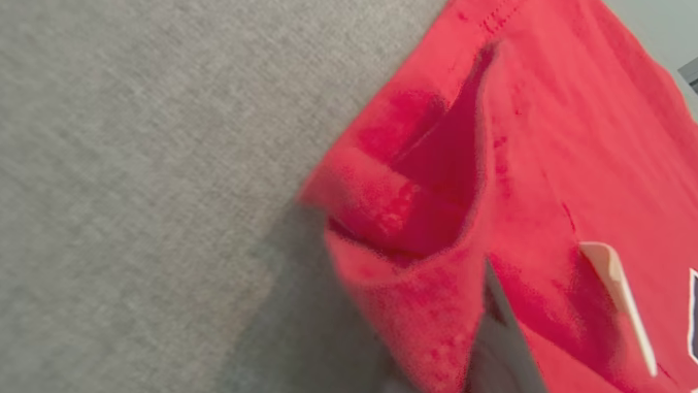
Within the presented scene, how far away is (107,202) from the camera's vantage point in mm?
97

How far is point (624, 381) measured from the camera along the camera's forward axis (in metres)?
0.12

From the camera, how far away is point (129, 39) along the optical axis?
11.0 centimetres

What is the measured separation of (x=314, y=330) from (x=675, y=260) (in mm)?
147

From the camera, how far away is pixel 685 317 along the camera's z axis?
0.16m

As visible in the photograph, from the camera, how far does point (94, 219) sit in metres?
0.10

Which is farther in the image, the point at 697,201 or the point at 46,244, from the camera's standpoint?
the point at 697,201

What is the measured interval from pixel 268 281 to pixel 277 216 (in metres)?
0.01

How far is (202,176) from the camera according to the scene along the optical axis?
10.6 cm

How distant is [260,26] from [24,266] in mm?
70

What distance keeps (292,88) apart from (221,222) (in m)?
0.04

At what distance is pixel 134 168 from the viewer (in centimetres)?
10.1

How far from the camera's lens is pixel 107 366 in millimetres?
87

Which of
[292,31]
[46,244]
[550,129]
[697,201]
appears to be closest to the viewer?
[46,244]

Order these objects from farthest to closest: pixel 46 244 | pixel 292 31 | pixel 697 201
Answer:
pixel 697 201 → pixel 292 31 → pixel 46 244

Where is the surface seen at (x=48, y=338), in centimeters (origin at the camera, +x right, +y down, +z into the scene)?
(-4.5, 2.2, 8.6)

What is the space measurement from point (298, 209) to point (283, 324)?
2.5 cm

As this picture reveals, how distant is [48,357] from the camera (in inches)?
3.34

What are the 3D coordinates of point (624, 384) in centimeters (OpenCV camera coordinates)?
(7.5, 5.2, 12.5)

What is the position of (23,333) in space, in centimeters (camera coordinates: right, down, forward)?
(-4.8, 2.1, 8.5)

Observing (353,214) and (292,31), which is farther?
(292,31)

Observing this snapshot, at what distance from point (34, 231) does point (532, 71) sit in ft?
0.49

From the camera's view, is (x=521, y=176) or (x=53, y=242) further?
(x=521, y=176)
